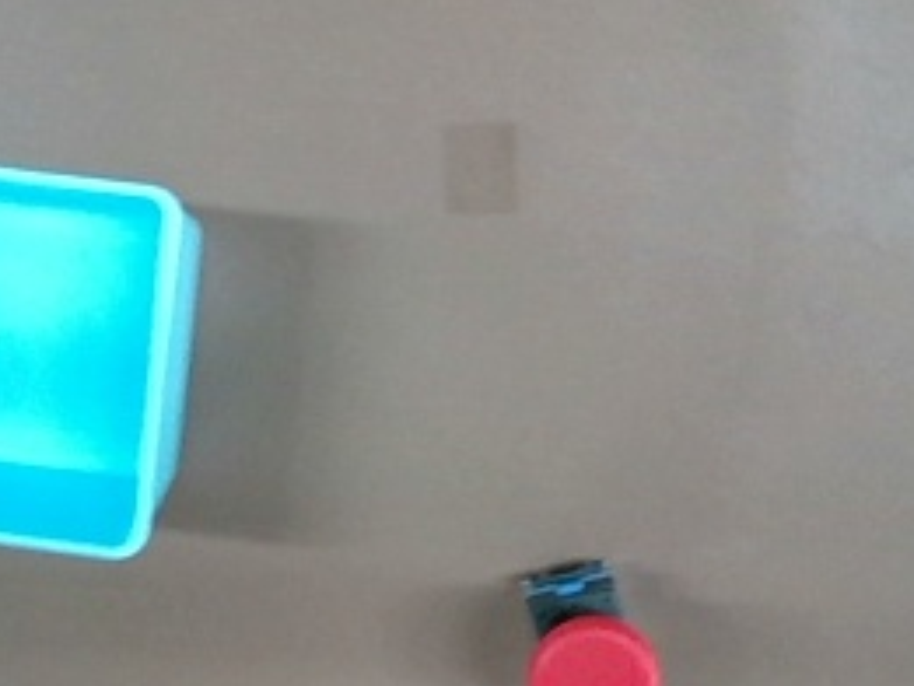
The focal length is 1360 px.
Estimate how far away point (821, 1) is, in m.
0.443
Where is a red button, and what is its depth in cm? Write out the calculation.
Pixel: (593, 673)
Endpoints: (530, 680), (660, 680)
Apparent size = 660 - 530 = 130 px
Physical size ~ 3.8 cm
Distance = focal length * physical size / apparent size = 1360 * 3.8 / 130 = 39.8 cm
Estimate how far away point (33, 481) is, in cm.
45.6
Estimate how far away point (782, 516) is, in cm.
46.6
